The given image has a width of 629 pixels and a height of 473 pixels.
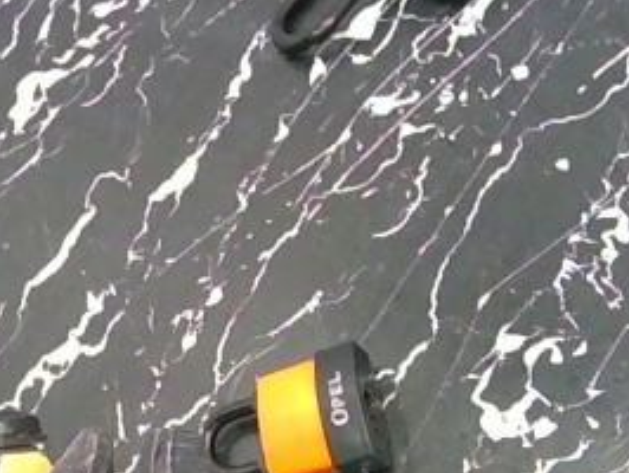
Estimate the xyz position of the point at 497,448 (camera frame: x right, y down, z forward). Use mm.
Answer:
(62, 73, 325)

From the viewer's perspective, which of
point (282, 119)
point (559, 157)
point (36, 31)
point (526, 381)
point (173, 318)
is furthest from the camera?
point (36, 31)

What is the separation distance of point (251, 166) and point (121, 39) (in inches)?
5.05

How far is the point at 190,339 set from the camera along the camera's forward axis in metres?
0.391

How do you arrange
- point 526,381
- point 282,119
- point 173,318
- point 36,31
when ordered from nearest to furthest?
point 526,381 < point 173,318 < point 282,119 < point 36,31

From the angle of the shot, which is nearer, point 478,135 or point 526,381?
point 526,381

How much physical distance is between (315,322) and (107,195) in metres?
0.137

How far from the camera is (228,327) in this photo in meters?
0.387

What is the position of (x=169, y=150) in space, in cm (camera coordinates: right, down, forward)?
(-7.0, -4.1, 44.9)

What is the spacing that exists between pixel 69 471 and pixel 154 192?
0.333 metres

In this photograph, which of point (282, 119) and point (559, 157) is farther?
point (282, 119)

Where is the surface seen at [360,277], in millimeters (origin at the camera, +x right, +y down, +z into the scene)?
(17, 17, 377)

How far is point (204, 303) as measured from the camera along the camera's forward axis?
39.7 centimetres

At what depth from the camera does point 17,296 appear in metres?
0.439

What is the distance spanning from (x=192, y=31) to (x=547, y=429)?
0.889 ft

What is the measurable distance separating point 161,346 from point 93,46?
7.67 inches

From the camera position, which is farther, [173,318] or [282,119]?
[282,119]

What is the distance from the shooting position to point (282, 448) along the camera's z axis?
33.0cm

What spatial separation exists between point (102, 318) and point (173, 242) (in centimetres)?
4.7

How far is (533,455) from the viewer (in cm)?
32.0

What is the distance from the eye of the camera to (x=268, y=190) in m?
0.415

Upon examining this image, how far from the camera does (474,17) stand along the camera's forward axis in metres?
0.421

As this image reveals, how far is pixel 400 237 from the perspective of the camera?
0.380 meters
